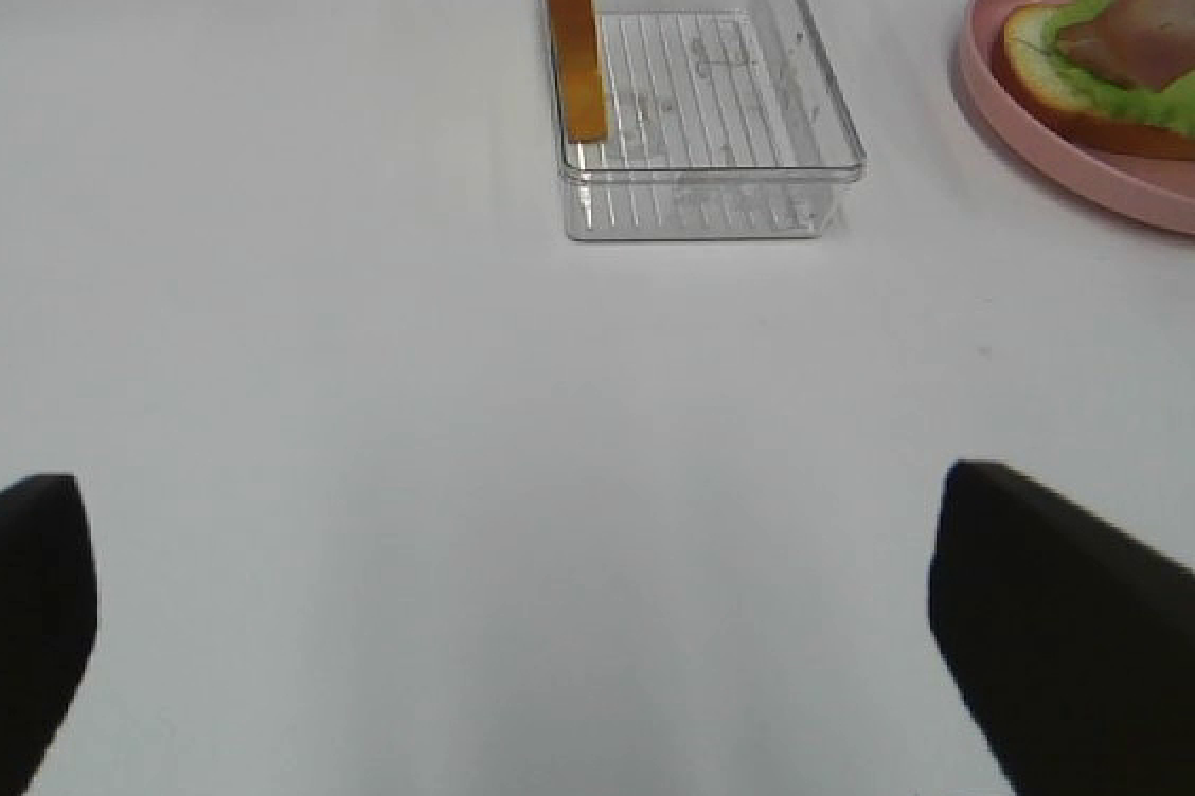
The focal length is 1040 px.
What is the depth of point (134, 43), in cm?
56.3
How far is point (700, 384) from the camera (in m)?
0.433
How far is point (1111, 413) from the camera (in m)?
0.431
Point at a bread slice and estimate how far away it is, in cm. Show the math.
Pixel: (1028, 60)
Endpoints: (1005, 23), (1143, 155)
Size in pixels = sqrt((1143 - 1005)^2 + (155 - 23)^2) = 191 px
Real size ≈ 9.8 cm
Distance from the camera = focal length * real size / size in pixels = 1040 * 9.8 / 191 = 53.4 cm
